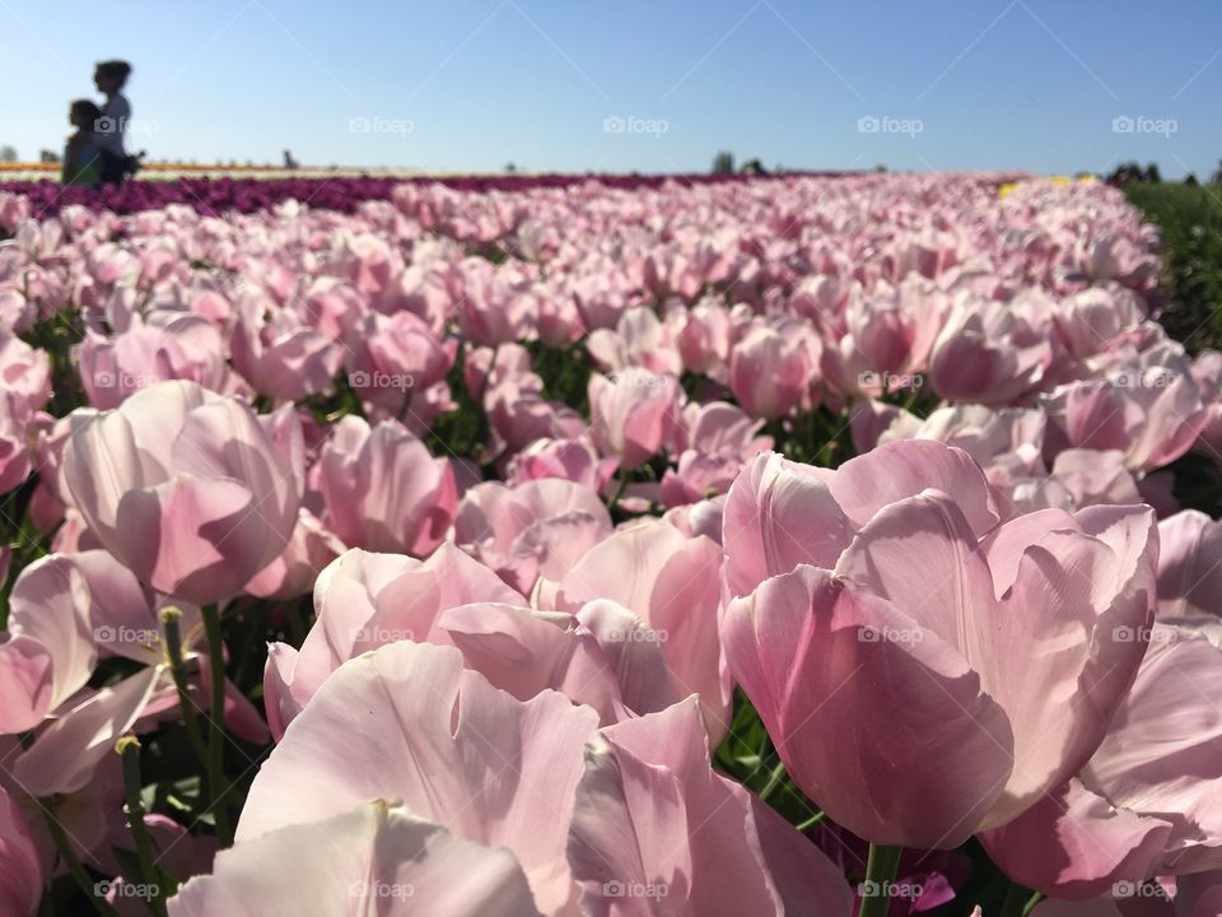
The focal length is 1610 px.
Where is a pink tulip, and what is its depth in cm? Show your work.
Pixel: (932, 638)
Opposite edges: (730, 604), (1130, 680)
Apparent size = sqrt((1130 - 730)^2 + (680 - 604)^2) = 407 px
Physical size ≈ 7.8 cm
Distance from the camera = focal length * physical size / apparent size = 1610 * 7.8 / 407 = 30.9 cm
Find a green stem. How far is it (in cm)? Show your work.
Pixel: (215, 727)
Opposite edges: (213, 605), (223, 847)
Apparent size = sqrt((223 - 213)^2 + (847 - 605)^2) = 242 px
Physical size ≈ 6.6 cm
Distance from the camera = focal length * physical size / apparent size = 1610 * 6.6 / 242 = 43.9 cm
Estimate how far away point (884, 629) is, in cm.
29.9
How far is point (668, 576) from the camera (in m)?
0.358
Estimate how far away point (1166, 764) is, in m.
0.334
